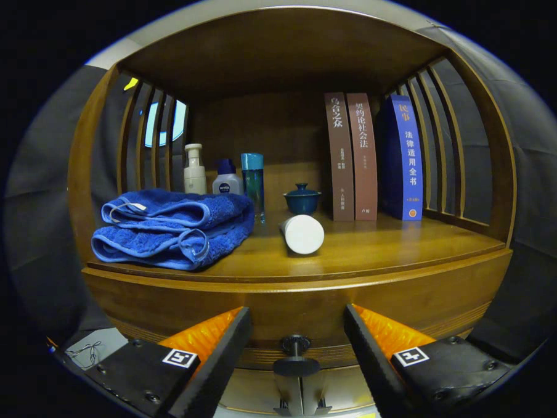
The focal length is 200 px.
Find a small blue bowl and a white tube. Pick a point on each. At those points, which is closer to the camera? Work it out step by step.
Small blue bowl: at (302, 198), depth ≈ 35.3 cm
White tube: at (302, 230), depth ≈ 17.8 cm
Compare the depths: 17.8 < 35.3
Closer: white tube
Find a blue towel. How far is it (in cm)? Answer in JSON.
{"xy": [174, 230], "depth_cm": 15.8}
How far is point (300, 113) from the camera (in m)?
0.413
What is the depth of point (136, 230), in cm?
15.3
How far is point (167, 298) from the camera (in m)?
0.131
